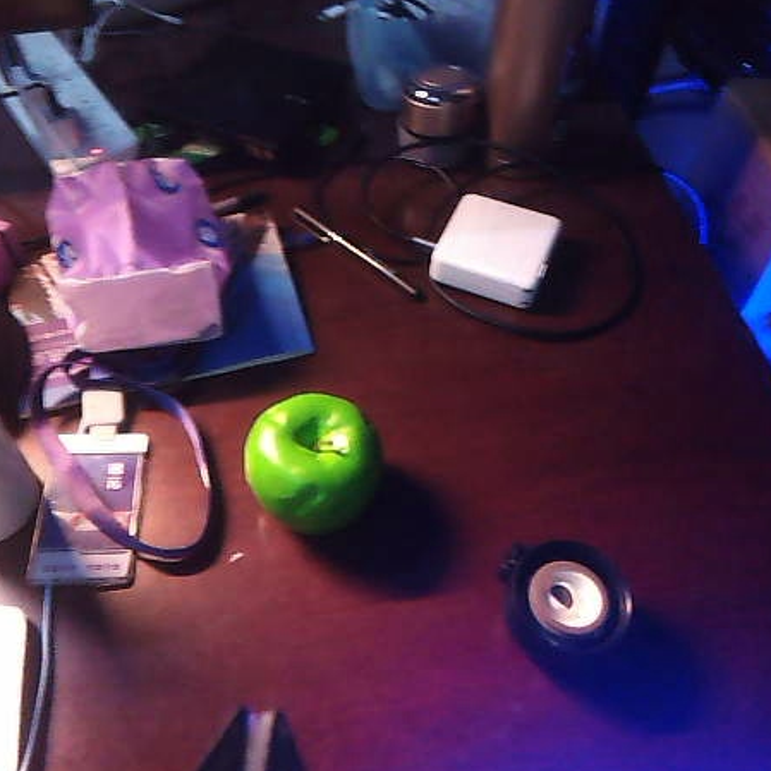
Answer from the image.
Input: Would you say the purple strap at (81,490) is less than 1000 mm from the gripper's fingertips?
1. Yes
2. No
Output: 1.
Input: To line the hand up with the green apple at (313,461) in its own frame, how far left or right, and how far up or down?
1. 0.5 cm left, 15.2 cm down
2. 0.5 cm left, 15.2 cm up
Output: 1.
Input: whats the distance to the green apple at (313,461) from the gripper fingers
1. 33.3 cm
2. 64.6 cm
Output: 1.
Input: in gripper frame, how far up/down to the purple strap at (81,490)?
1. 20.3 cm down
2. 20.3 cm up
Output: 1.
